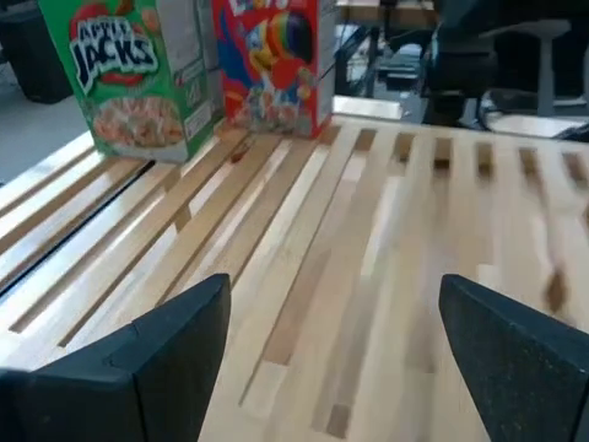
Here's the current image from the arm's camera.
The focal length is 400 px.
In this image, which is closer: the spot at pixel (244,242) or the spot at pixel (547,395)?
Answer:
The spot at pixel (547,395)
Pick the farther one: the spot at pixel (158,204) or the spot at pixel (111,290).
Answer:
The spot at pixel (158,204)
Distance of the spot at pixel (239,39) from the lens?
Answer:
About 0.26 meters
